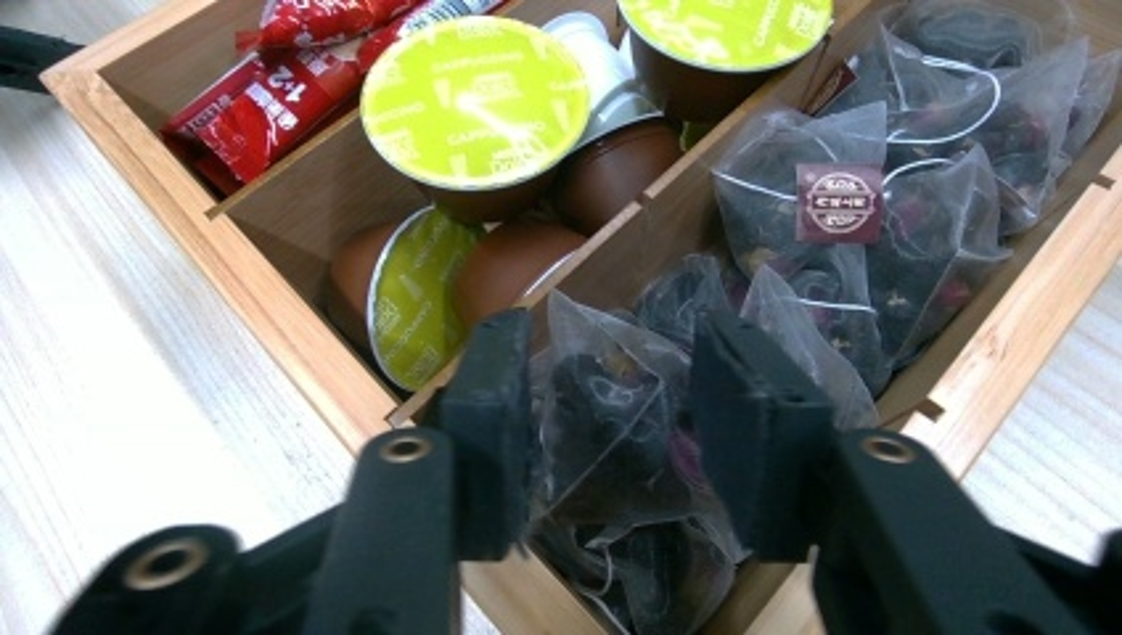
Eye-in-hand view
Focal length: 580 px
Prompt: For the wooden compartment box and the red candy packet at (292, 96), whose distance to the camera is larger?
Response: The red candy packet

